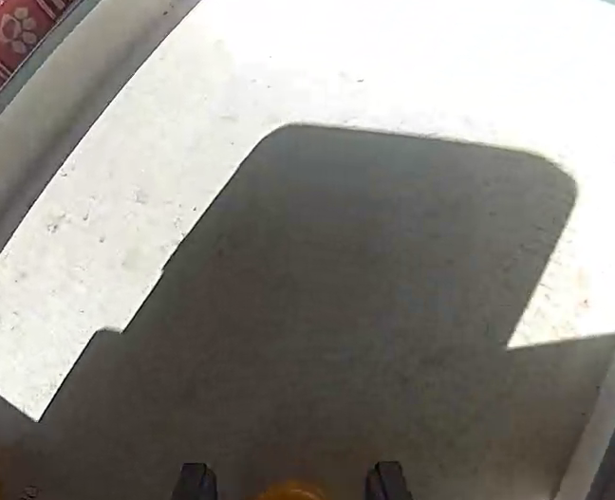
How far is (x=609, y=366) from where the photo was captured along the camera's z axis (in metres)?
0.125

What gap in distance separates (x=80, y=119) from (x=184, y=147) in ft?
0.178

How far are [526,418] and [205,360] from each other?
0.081m

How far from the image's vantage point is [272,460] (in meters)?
0.131

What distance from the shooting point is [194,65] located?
208mm

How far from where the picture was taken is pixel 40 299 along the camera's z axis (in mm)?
171

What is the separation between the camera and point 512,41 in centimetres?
17.7

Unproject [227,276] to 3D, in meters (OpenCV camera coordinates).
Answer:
(-0.022, 0.007, 0.159)

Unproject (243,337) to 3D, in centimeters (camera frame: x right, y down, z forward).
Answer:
(-1.7, 2.2, 14.9)

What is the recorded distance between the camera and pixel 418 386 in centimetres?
13.3

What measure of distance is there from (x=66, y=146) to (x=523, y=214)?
0.159 m

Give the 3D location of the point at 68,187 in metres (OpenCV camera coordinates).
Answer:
(-0.083, -0.024, 0.193)

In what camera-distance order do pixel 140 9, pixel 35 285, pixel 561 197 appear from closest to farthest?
pixel 561 197 < pixel 35 285 < pixel 140 9

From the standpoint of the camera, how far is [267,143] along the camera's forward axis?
0.592 feet

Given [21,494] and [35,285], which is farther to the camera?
[35,285]

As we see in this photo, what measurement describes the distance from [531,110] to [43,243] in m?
0.162

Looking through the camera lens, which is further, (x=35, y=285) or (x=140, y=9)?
(x=140, y=9)

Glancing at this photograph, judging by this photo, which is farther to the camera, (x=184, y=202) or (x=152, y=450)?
(x=184, y=202)

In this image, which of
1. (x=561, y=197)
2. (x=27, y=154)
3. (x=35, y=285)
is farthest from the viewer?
(x=27, y=154)

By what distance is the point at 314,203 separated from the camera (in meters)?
0.165

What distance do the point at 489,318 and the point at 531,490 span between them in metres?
0.043

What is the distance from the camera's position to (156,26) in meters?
0.227

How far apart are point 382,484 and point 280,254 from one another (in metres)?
0.073
